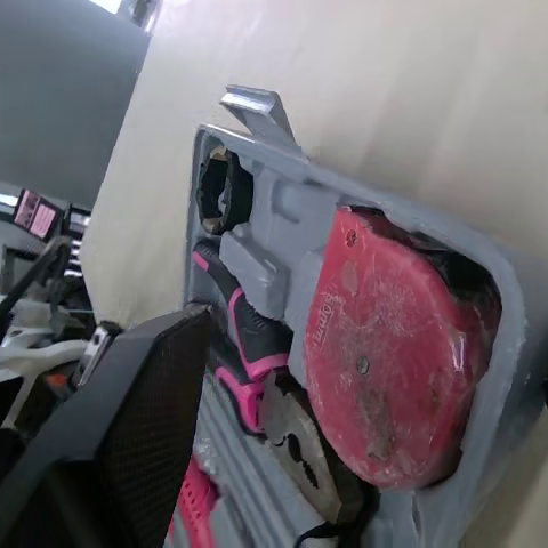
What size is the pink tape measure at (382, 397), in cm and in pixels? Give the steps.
Physical size ≈ 5.4 cm
Opposite edges: (363, 478), (419, 252)
Apparent size = √((419 - 363)² + (478 - 252)²) = 233 px
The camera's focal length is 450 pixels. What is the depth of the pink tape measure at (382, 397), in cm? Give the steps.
Distance = focal length · physical size / apparent size = 450 · 5.4 / 233 = 10.4 cm
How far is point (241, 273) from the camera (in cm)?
19.0
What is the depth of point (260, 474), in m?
0.175
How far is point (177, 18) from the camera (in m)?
0.530
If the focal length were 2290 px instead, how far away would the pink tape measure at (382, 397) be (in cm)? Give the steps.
Distance = focal length · physical size / apparent size = 2290 · 5.4 / 233 = 53.1 cm
